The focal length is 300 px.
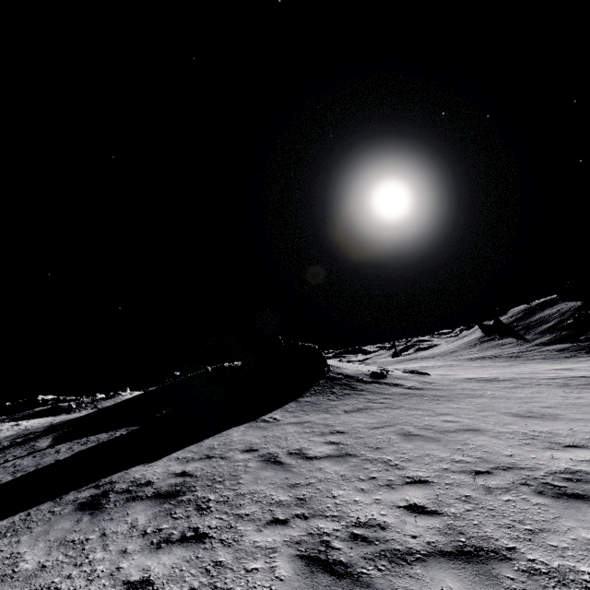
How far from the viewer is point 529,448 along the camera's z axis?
22.4ft

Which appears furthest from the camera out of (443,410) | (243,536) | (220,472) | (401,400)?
(401,400)

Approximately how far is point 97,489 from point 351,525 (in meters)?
6.79

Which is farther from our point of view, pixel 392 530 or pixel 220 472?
pixel 220 472

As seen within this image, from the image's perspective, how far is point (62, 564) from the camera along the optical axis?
456 centimetres

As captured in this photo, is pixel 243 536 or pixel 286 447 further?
pixel 286 447

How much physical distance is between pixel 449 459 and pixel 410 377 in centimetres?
1490

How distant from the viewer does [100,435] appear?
573 inches

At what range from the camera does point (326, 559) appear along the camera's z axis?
3.86 metres

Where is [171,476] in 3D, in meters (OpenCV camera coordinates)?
(-3.23, 4.71, 7.68)

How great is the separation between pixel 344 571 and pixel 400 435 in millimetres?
5763

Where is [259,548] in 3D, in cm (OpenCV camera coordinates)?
(-51, 363, 421)

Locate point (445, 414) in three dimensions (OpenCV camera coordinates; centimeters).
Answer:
(546, 433, 1069)

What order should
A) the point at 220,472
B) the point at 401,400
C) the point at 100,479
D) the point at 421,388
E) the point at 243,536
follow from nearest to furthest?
the point at 243,536 < the point at 220,472 < the point at 100,479 < the point at 401,400 < the point at 421,388

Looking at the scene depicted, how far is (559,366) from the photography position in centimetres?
2575

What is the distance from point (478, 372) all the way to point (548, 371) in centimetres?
461

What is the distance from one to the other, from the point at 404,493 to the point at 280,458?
3508 mm

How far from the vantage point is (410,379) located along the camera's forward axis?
66.0ft

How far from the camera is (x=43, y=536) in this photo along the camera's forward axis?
5.57m

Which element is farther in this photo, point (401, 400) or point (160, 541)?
point (401, 400)

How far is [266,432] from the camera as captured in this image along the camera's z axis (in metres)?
10.6

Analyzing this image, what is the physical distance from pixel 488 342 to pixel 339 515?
190 feet

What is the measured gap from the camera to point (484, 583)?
3219 millimetres
